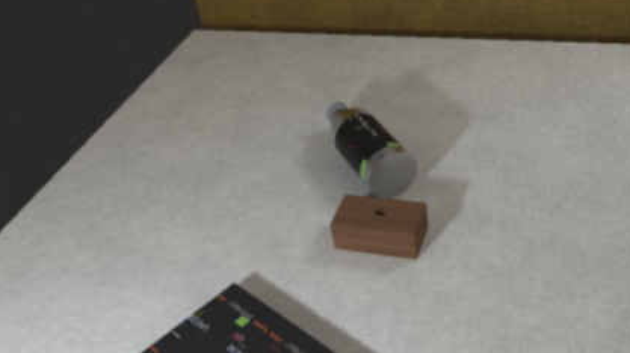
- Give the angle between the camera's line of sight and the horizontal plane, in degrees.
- 37 degrees.
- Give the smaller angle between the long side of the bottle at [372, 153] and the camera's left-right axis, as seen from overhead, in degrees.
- 68 degrees.
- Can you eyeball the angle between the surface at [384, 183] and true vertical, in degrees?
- 0 degrees.
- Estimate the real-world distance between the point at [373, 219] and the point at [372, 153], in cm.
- 10 cm.
